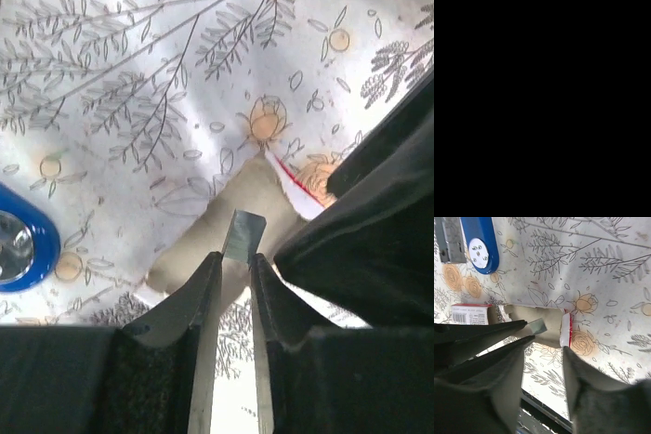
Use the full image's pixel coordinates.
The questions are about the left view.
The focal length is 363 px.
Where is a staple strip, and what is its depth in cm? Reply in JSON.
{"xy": [245, 235], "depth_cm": 15.3}
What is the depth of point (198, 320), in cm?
8.2
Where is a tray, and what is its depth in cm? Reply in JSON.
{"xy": [255, 185], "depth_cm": 16.0}
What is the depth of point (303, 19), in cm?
15.1
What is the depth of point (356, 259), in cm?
9.0
